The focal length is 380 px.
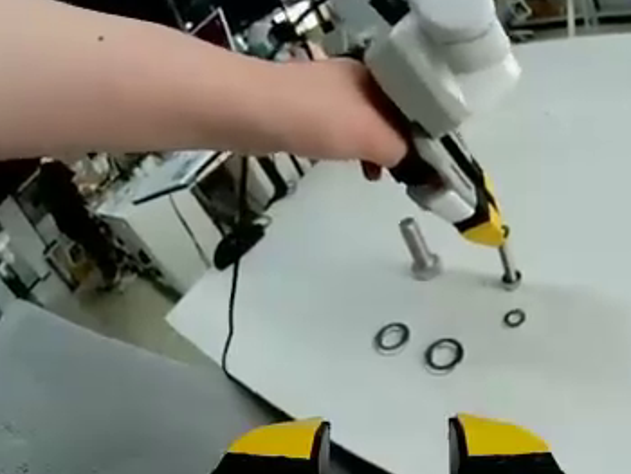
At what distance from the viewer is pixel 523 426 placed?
0.212 m

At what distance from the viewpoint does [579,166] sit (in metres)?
0.391

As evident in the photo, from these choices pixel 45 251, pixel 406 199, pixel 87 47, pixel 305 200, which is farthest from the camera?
pixel 45 251

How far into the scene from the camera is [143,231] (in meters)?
2.245

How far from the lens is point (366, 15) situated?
453.9 centimetres

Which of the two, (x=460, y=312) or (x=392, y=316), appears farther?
(x=392, y=316)

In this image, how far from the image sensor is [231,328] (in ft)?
1.657

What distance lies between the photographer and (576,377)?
215 millimetres

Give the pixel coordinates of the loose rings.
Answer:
(446,354)

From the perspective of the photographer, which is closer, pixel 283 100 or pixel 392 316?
pixel 283 100

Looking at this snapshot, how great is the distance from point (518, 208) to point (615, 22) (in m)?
4.922

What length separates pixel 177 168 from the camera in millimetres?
794

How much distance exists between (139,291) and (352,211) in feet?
10.824

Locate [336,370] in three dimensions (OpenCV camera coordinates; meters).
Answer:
(0.018, 0.129, 0.354)

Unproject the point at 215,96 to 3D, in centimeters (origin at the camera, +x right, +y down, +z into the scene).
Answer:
(-4.9, -6.6, 16.8)

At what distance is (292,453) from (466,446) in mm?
45

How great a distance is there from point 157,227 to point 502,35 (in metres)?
2.390

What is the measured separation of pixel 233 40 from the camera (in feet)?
2.426
